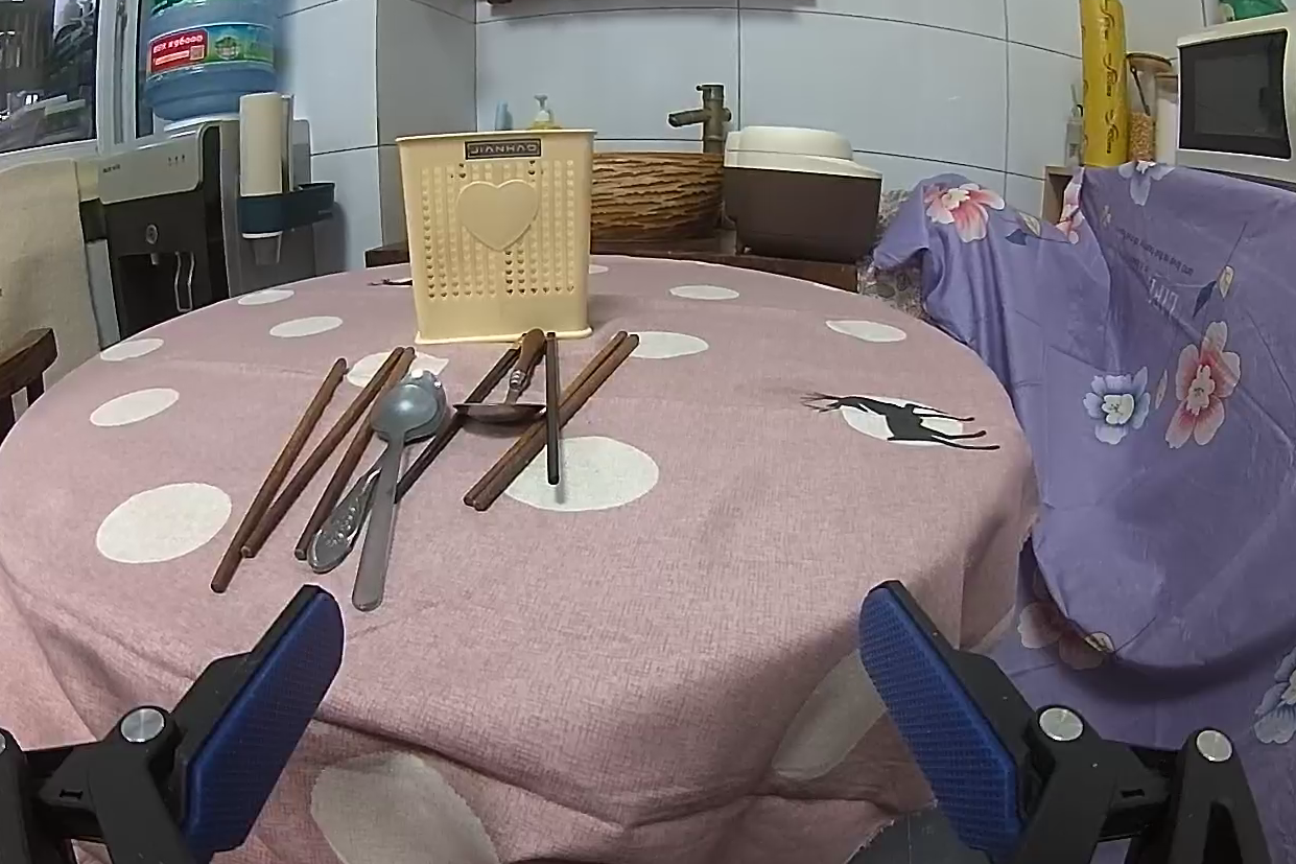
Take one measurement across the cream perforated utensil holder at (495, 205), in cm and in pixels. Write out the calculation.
Physical size ≈ 13.1 cm
Opposite edges: (408, 240), (589, 232)
Size in pixels = √((589 − 408)² + (240 − 232)²) = 181 px
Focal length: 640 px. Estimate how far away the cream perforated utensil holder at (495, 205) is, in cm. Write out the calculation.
Distance = focal length × physical size ÷ size in pixels = 640 × 13.1 ÷ 181 = 46.3 cm
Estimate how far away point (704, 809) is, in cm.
16.7
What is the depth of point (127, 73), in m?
0.899
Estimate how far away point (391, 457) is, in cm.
28.4
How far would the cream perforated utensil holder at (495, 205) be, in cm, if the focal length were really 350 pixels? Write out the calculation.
Distance = focal length × physical size ÷ size in pixels = 350 × 13.1 ÷ 181 = 25.3 cm
